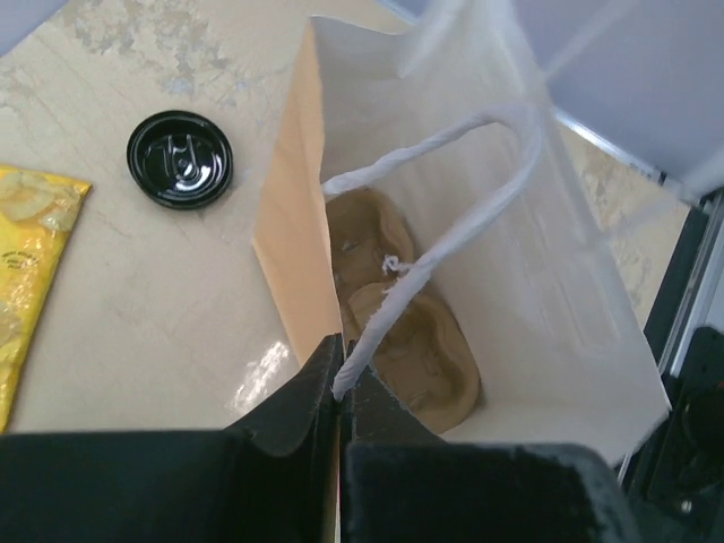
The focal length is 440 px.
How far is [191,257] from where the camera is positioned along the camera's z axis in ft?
1.348

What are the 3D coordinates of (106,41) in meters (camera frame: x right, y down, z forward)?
(-0.273, -0.243, 0.454)

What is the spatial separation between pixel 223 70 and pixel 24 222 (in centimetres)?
24.1

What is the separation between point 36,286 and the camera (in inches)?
14.35

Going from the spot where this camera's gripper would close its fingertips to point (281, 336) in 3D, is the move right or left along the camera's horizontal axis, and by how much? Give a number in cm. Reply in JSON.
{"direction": "left", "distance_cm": 7.3}

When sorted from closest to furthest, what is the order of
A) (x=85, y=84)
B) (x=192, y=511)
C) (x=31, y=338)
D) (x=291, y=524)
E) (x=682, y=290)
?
1. (x=192, y=511)
2. (x=291, y=524)
3. (x=31, y=338)
4. (x=85, y=84)
5. (x=682, y=290)

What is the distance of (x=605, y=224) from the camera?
1.629 feet

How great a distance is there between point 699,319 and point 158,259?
567 mm

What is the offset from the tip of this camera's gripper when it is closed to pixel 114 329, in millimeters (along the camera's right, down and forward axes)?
(-215, 24, 235)

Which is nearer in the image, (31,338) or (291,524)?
(291,524)

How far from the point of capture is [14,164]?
40.6cm

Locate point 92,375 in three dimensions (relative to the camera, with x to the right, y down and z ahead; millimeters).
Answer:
(-236, 85, 371)

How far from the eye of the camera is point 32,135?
416mm

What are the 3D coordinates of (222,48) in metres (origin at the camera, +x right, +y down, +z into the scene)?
(-0.159, -0.246, 0.473)

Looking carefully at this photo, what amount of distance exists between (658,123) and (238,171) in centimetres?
48.7

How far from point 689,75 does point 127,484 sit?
0.598 metres

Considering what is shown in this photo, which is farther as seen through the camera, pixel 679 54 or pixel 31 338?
pixel 679 54

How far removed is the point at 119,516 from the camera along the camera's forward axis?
30 millimetres

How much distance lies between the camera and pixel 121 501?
0.030 metres

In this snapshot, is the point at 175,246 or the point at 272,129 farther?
the point at 272,129

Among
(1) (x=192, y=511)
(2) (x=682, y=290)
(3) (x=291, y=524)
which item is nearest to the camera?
(1) (x=192, y=511)

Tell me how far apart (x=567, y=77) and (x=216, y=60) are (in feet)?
1.342

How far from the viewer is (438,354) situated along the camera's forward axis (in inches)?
9.51

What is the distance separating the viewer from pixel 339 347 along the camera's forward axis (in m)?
0.130

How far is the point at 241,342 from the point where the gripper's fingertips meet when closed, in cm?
27.5

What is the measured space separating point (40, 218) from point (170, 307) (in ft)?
0.432

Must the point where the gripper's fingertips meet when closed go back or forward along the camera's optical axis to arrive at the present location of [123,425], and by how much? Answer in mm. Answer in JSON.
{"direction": "forward", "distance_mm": 217}
